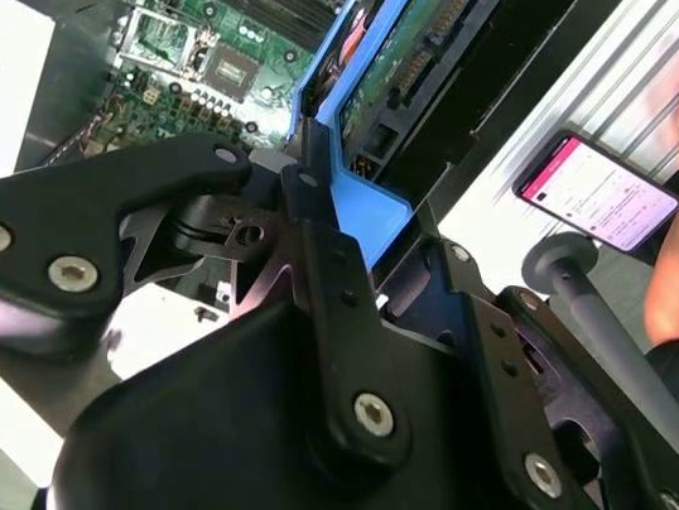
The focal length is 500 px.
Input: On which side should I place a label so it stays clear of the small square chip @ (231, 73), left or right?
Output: Right.
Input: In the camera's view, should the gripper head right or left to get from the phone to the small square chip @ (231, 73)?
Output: Left.
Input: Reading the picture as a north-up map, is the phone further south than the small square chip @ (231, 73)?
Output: Yes.
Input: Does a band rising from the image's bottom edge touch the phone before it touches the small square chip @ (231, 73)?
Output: Yes.
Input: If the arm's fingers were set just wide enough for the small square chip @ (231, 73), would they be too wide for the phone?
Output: No.
